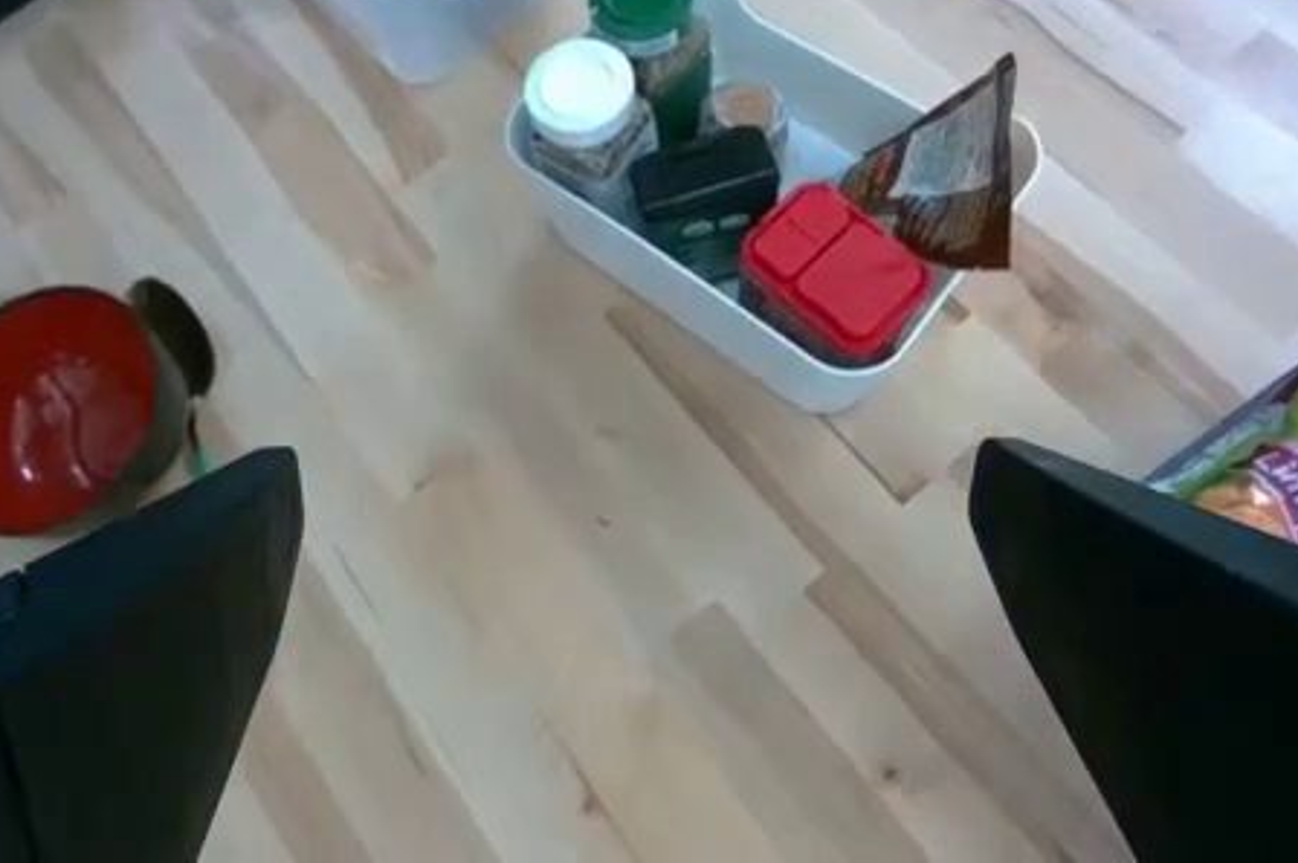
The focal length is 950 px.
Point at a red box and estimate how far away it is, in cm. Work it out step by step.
Position in the image: (835, 279)
Edge pixels: (766, 216), (901, 329)
Size in the image = √((901 − 766)² + (329 − 216)²) = 176 px
True size ≈ 6.7 cm
Depth = focal length × true size / size in the image = 950 × 6.7 / 176 = 36.2 cm
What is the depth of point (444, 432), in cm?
44.7
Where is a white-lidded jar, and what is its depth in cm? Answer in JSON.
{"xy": [578, 97], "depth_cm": 37.3}
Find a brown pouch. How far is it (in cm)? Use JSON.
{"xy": [945, 166], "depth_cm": 37.5}
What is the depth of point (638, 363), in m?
0.45
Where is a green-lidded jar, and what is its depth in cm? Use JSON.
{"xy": [641, 1], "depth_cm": 38.7}
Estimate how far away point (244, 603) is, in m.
0.09
